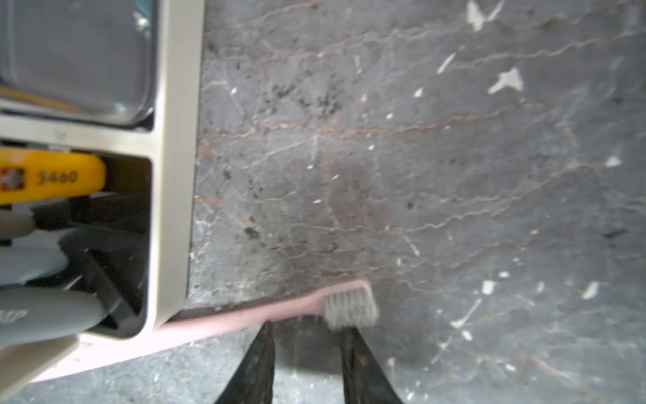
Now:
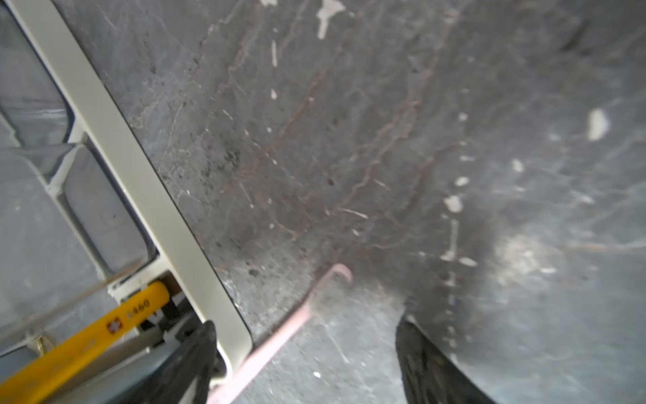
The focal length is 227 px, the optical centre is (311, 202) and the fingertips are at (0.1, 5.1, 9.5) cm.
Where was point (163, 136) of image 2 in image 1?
[253, 6]
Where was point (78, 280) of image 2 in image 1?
out of view
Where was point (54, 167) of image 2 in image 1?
out of view
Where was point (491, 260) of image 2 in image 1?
[482, 342]
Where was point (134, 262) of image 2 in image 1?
[88, 107]
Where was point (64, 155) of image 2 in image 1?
out of view
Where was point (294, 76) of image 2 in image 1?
[447, 98]
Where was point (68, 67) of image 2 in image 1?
out of view
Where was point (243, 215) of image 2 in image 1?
[290, 168]
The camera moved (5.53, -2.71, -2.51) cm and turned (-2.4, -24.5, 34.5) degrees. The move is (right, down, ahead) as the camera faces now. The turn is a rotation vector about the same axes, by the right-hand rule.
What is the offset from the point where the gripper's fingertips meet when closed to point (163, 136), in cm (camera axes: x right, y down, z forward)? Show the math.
In image 1: (253, 6)
Lens distortion: small
With the camera's turn undone = (253, 6) rotated by (2.4, 24.5, -34.5) degrees = (250, 48)
Parallax in y = 48 - 136 = -88 px
Pixels from centre = 48 - 202 = -154 px
Depth = (focal length × move down - pixels from centre × move ahead) / parallax = (227 × (-2.71) - (-154) × (-2.51)) / (-88) = (-615.17 - 386.54) / (-88) = -1001.71 / (-88) = 11.4 cm
Right of the camera ≈ -7.4 cm
Down from the camera ≈ -3.1 cm
From the fingertips = (right, down, depth) - fingertips = (-7.4, -3.1, 11.4) - (0.1, 5.1, 9.5) = (-7.5, -8.2, 1.9) cm
Between the fingers? no
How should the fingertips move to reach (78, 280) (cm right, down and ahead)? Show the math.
In image 1: out of view, so can't triangulate
Depth by eye ≈ 22.0 cm
Right of the camera ≈ -22.6 cm
Down from the camera ≈ 7.1 cm
From the fingertips = (right, down, depth) - fingertips = (-22.6, 7.1, 22.0) - (0.1, 5.1, 9.5) = (-22.7, 2.0, 12.5) cm
Between the fingers? no
